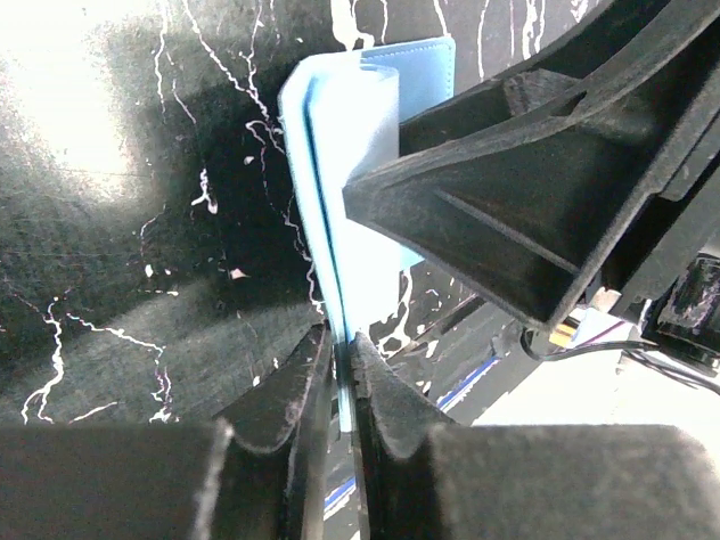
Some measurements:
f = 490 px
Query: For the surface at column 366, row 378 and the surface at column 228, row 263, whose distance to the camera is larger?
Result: surface at column 228, row 263
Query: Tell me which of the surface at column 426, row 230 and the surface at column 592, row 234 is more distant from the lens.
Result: surface at column 426, row 230
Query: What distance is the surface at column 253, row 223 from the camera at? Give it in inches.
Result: 7.2
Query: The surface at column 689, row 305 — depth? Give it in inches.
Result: 14.6
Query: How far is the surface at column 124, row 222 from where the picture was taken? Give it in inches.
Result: 5.8
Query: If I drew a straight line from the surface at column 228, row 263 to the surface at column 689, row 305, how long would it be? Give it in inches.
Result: 13.9
